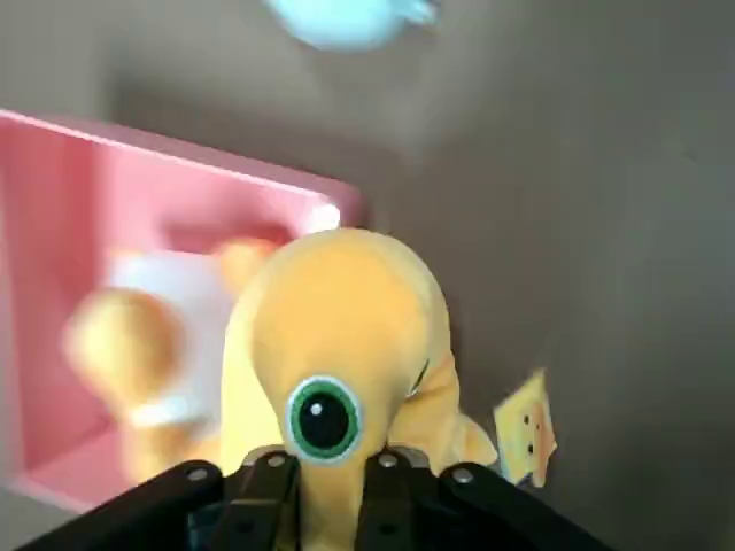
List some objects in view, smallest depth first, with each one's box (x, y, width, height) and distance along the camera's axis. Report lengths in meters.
1. pink plastic bin: [0, 110, 363, 401], 0.350 m
2. yellow cheese toy: [494, 370, 63, 118], 0.385 m

